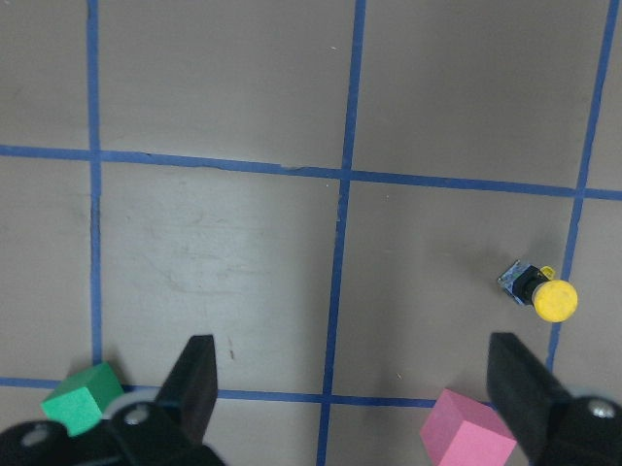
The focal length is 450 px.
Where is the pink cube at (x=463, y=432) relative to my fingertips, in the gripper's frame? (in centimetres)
right by 12.0 cm, down by 20.5 cm, forward by 23.7 cm
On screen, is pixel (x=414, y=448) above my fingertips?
no
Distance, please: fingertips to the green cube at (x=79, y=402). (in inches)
~14.4 in
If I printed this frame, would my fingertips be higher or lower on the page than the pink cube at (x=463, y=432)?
higher
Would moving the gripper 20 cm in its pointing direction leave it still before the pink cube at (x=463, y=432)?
yes
